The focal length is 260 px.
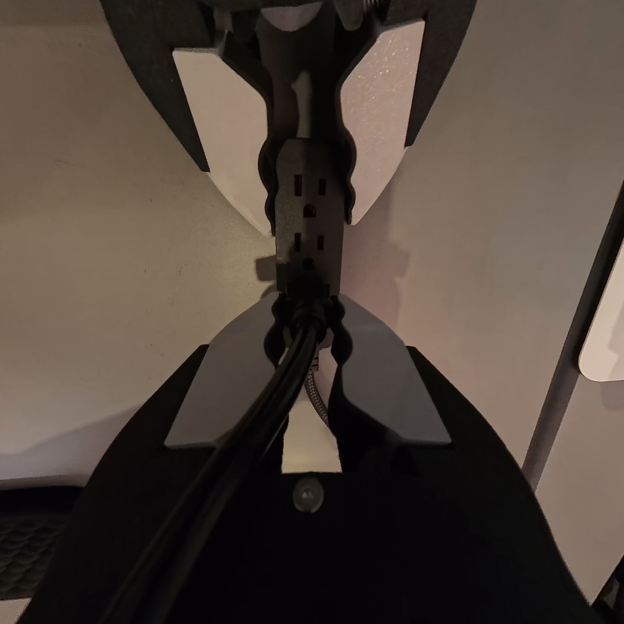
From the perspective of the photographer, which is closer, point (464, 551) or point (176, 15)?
point (464, 551)

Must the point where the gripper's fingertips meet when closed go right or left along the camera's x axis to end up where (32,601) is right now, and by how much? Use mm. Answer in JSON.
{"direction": "left", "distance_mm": 43}

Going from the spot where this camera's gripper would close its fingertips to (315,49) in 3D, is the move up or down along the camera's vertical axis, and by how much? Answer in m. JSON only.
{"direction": "up", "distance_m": 0.130}

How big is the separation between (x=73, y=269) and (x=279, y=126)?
0.511ft

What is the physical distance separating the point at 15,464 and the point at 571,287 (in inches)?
18.29

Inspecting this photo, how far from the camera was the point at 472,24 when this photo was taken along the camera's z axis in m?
0.136

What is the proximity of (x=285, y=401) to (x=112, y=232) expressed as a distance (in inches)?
6.42

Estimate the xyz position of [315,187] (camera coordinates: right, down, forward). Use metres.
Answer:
(0.002, -0.066, 0.138)

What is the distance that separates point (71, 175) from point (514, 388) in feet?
1.149

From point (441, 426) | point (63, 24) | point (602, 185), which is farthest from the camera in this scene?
point (602, 185)

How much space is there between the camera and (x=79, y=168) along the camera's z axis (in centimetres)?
14.8

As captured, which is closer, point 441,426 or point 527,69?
point 441,426

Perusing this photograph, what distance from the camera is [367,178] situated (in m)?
0.123

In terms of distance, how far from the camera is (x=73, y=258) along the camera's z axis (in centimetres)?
16.5

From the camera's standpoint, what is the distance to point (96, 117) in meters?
0.141

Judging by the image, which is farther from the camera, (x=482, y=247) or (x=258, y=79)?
(x=482, y=247)

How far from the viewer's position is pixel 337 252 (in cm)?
15.2

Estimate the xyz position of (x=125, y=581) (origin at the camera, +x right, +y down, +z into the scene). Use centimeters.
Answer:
(-2.9, 4.1, 4.0)

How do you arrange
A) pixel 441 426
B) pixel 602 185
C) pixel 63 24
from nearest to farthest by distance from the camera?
pixel 441 426, pixel 63 24, pixel 602 185

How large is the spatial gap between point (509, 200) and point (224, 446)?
0.210 meters

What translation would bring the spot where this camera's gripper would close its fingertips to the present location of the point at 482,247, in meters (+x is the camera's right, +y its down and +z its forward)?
(0.117, -0.037, 0.033)

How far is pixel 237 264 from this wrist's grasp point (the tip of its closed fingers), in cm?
6.1

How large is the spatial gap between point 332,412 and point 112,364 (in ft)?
0.625

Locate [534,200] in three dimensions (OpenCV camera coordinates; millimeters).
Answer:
(144, -72, 170)

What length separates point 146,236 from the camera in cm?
16.3

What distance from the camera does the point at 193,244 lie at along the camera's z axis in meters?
0.167

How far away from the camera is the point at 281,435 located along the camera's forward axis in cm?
9.3
